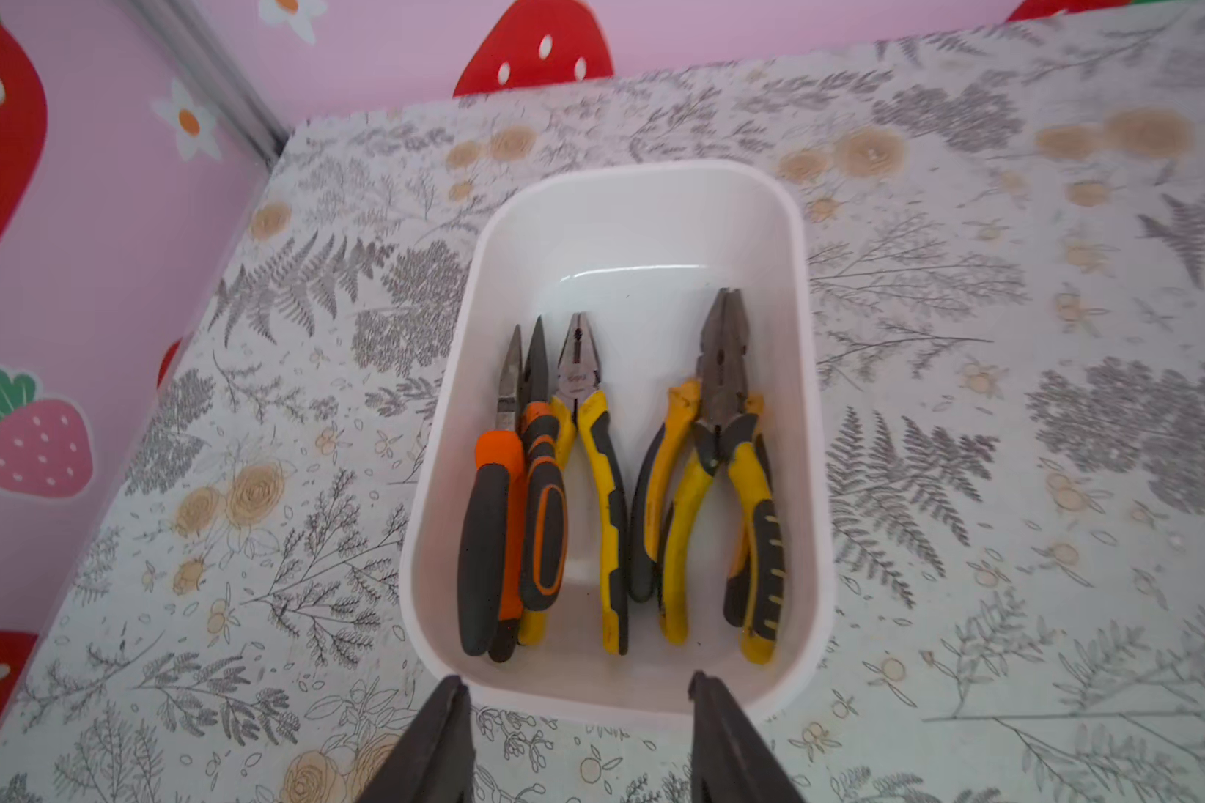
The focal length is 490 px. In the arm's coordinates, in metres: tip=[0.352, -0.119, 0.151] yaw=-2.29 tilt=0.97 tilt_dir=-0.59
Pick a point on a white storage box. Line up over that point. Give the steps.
White storage box: at (638, 217)
Spot straight below the gripper: (655, 692)
Offset right in the image ≈ 0.008 m, after correcting for the viewing angle (in raw pixels, the point is left of the landing spot)
Offset up in the image ≈ 0.223 m
Image right, in the arm's axes = (cos(yaw), sin(yaw)) = (cos(-2.29), sin(-2.29)) = (-0.659, -0.752)
Image up, in the arm's axes = (-sin(yaw), cos(yaw)) = (0.752, -0.659)
Move = offset right × image right + offset up × image up = 0.008 × (-0.659, -0.752) + 0.223 × (0.752, -0.659) = (0.162, -0.153) m
Target = tip + move = (0.352, -0.119) + (0.162, -0.153) = (0.514, -0.272) m
Distance to move = √(0.162² + (-0.153)²) = 0.223 m
Lined up already (within 0.02 m)? 0.223 ≥ 0.02, so no
